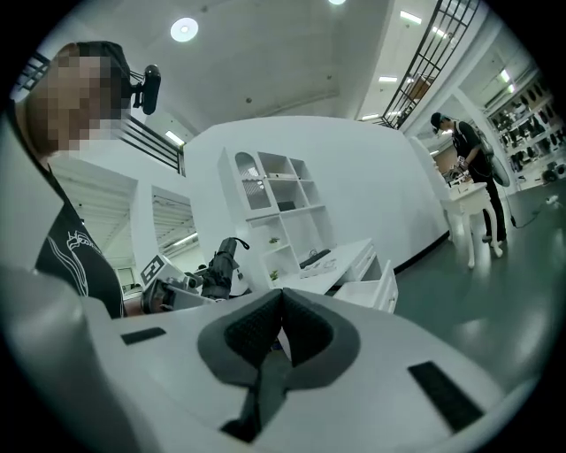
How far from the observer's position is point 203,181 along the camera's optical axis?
1996 mm

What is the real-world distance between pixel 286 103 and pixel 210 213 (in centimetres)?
518.1

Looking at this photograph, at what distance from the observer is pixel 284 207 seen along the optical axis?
1142 mm

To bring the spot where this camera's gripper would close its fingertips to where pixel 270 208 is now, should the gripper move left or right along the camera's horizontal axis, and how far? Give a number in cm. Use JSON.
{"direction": "left", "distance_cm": 9.3}

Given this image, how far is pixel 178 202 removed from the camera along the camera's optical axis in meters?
1.932

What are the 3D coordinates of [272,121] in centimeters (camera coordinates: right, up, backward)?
(-18.2, 176.0, -195.6)

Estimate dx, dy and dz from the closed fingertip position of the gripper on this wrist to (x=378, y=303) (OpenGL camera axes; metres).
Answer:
(0.344, -0.231, -0.270)

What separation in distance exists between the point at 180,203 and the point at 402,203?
3545mm

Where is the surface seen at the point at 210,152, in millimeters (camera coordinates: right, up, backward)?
(-1294, 1282, -2049)

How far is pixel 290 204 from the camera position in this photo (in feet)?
3.923

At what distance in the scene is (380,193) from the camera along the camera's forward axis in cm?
159.7

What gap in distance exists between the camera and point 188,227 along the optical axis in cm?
347.6

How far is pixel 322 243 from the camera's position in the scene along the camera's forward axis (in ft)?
5.224

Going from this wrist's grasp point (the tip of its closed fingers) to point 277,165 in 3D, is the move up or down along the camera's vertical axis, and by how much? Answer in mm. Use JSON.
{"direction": "up", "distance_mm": 697}

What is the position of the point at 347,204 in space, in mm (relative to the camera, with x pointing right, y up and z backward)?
(832, 256, -1642)

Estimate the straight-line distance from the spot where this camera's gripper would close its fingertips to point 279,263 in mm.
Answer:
1073

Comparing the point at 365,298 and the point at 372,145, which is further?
the point at 372,145

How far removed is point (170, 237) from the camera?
3.455m

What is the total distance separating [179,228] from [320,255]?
410.8cm

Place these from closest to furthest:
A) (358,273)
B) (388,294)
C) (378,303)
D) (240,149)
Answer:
(378,303), (388,294), (358,273), (240,149)

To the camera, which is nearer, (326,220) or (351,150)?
(326,220)

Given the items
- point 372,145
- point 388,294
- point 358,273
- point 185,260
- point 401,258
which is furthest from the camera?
point 185,260

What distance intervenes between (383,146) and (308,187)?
152.7 centimetres

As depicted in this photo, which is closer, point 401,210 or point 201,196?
point 401,210

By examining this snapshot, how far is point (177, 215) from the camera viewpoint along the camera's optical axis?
2.757 m

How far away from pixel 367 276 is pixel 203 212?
2373 millimetres

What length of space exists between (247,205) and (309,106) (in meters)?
5.953
